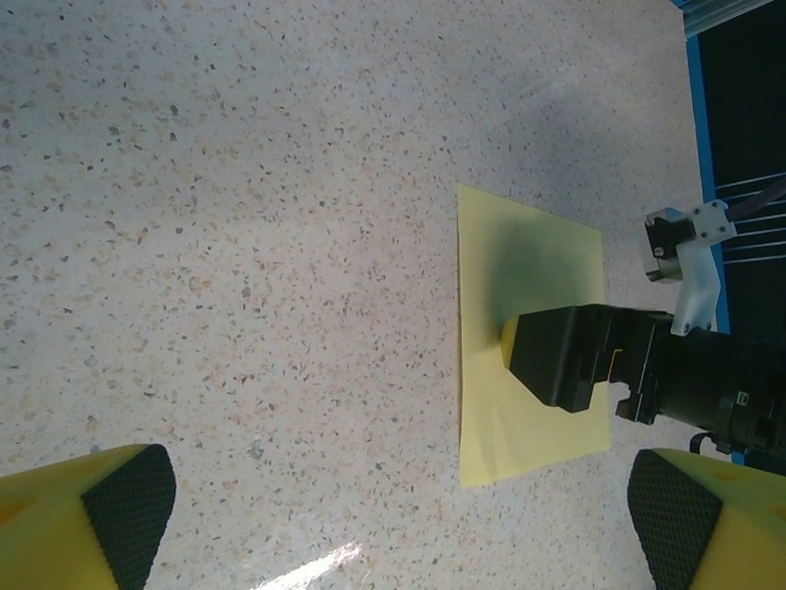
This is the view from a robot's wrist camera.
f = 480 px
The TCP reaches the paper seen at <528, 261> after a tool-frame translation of 0.097 m to the right, 0.070 m down and 0.270 m forward.
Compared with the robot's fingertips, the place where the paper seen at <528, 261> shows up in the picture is higher.
